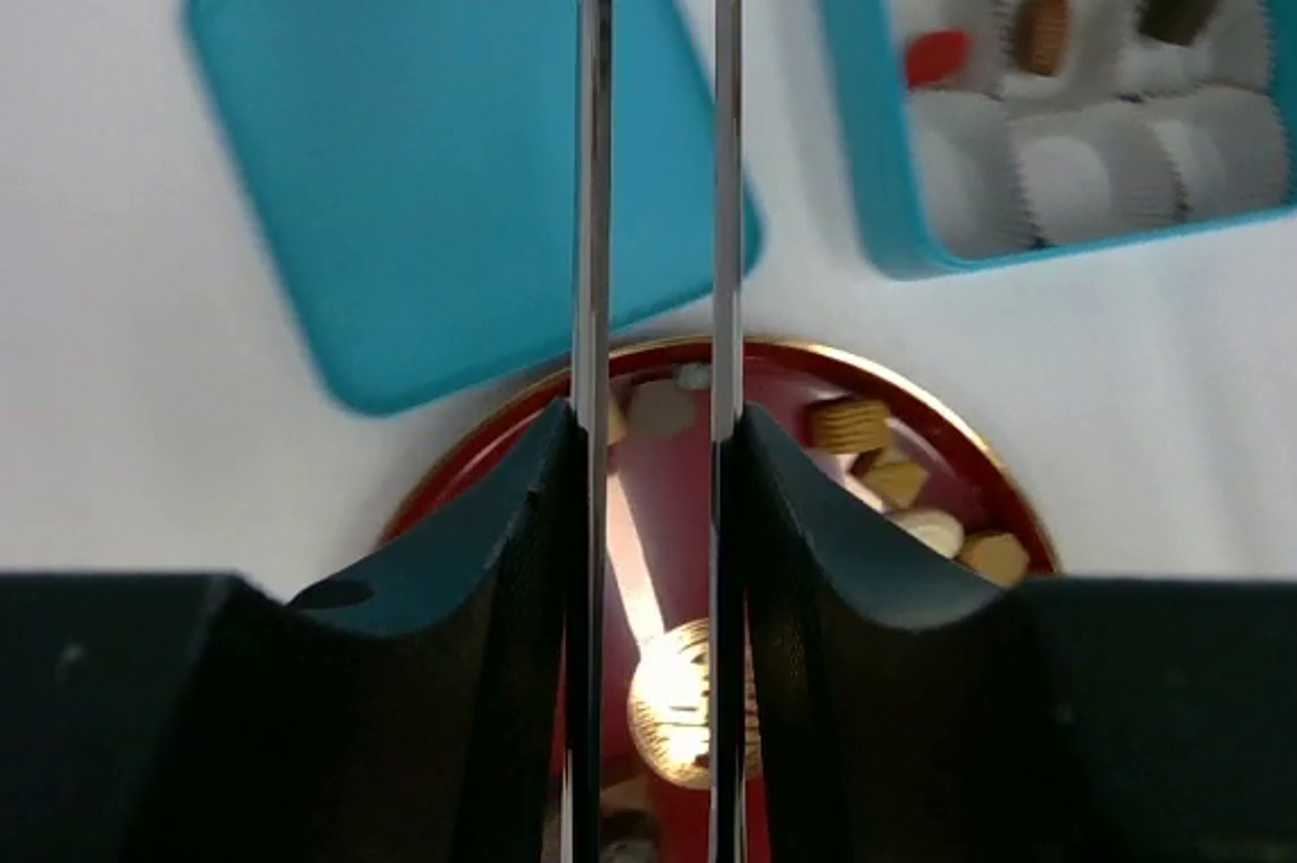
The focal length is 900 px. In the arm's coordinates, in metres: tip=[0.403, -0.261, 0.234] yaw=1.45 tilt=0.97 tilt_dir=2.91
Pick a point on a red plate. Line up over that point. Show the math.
Red plate: at (791, 375)
Going straight down, the gripper lands at: (577, 411)
Offset right in the picture ≈ 0.086 m
Offset up in the picture ≈ 0.013 m
Picture right, in the arm's axes = (cos(yaw), sin(yaw)) = (cos(1.45), sin(1.45)) = (0.121, 0.993)
Picture up, in the arm's axes = (-sin(yaw), cos(yaw)) = (-0.993, 0.121)
Move = offset right × picture right + offset up × picture up = 0.086 × (0.121, 0.993) + 0.013 × (-0.993, 0.121) = (-0.003, 0.087) m
New position = tip + move = (0.403, -0.261) + (-0.003, 0.087) = (0.400, -0.174) m
Length of the move = √((-0.003)² + 0.087²) = 0.087 m
Already lined up (within 0.02 m)? 0.087 ≥ 0.02, so no
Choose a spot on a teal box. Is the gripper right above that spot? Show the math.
Teal box: at (902, 228)
Going straight down, the gripper lands at: (577, 411)
Offset right in the picture ≈ 0.122 m
Offset up in the picture ≈ 0.070 m
Picture right, in the arm's axes = (cos(yaw), sin(yaw)) = (cos(1.45), sin(1.45)) = (0.121, 0.993)
Picture up, in the arm's axes = (-sin(yaw), cos(yaw)) = (-0.993, 0.121)
Move = offset right × picture right + offset up × picture up = 0.122 × (0.121, 0.993) + 0.070 × (-0.993, 0.121) = (-0.055, 0.130) m
New position = tip + move = (0.403, -0.261) + (-0.055, 0.130) = (0.348, -0.131) m
Length of the move = √((-0.055)² + 0.130²) = 0.141 m
Lined up (within 0.02 m)? 0.141 ≥ 0.02, so no
